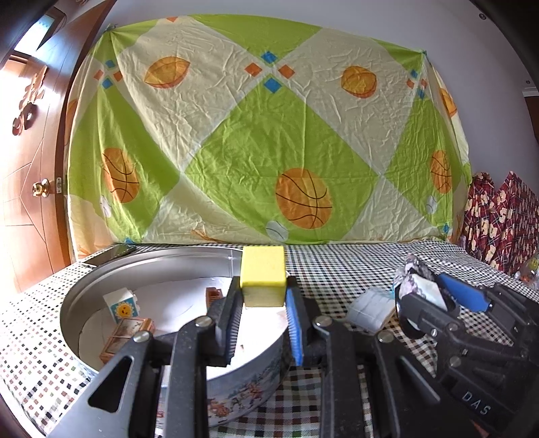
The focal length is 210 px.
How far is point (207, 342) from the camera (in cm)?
7.0
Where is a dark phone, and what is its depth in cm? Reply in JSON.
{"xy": [111, 253], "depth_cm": 42.6}
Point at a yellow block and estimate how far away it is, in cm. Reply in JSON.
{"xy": [263, 275], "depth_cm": 10.8}
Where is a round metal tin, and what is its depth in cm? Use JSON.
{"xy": [162, 261], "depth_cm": 31.2}
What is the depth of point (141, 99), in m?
0.41
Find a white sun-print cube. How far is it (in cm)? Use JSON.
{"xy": [122, 306], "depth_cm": 19.6}
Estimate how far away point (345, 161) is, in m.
0.50
